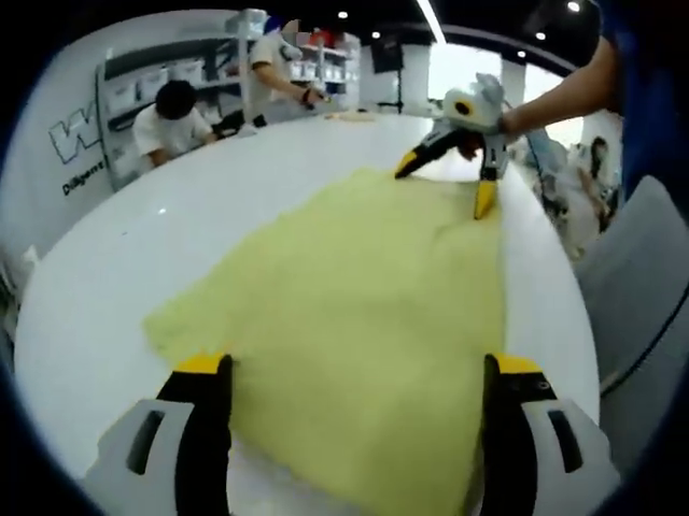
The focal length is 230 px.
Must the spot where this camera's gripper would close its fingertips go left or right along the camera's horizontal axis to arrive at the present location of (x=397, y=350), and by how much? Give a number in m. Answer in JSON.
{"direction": "right", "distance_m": 0.030}

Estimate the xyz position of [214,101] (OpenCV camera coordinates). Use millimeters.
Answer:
(-1614, -1879, 1882)

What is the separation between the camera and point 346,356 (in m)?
0.12

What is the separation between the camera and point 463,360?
4.49 inches

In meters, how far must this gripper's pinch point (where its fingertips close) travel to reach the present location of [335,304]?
0.03

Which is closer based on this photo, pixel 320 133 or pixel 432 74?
pixel 320 133

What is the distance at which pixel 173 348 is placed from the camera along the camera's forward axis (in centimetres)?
11.4

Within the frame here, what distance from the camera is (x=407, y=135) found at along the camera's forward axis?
694mm

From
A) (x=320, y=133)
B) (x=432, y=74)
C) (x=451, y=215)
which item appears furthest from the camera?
(x=432, y=74)

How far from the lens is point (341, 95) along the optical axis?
3515 mm

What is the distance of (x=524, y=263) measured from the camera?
181 mm

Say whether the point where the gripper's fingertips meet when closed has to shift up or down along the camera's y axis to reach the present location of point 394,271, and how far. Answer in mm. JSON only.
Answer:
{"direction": "up", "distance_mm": 41}

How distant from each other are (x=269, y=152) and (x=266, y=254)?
450mm

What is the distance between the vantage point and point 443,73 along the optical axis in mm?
3511

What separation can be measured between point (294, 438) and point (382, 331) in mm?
81

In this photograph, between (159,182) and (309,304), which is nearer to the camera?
(309,304)

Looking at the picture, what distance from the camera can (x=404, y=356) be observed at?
0.12m

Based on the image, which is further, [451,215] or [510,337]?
[451,215]

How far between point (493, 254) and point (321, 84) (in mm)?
3893

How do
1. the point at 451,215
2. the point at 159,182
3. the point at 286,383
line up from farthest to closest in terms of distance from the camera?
the point at 159,182, the point at 451,215, the point at 286,383

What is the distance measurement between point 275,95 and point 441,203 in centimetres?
139.0

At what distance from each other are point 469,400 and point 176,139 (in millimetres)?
1314

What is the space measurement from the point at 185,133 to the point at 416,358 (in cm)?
128.8

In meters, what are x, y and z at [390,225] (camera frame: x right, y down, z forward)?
(0.039, -0.034, 0.223)

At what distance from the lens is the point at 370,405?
9.8 cm

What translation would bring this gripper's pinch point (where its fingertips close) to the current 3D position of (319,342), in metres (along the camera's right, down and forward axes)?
(-0.016, -0.002, 0.003)

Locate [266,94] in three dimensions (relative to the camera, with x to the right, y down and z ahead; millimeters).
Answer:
(-513, -1011, 1064)
